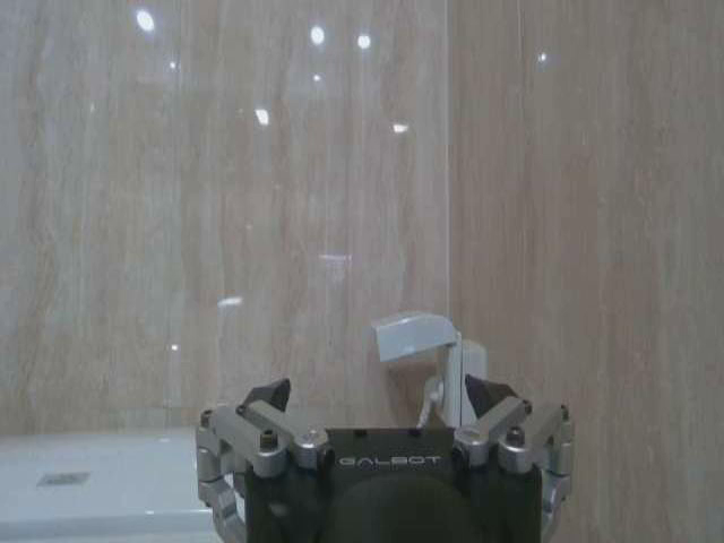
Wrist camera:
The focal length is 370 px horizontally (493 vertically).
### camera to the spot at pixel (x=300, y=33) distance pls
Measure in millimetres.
Around 638 mm.

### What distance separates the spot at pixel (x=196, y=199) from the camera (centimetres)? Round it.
Close to 59 cm.

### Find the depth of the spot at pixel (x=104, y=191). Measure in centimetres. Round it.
Maybe 58 cm.

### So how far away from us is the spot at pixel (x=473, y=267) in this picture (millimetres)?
That's 548 mm.

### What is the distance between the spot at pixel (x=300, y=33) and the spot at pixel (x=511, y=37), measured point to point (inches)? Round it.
That's roughly 14 in.

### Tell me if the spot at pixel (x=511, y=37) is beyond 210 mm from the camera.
Yes

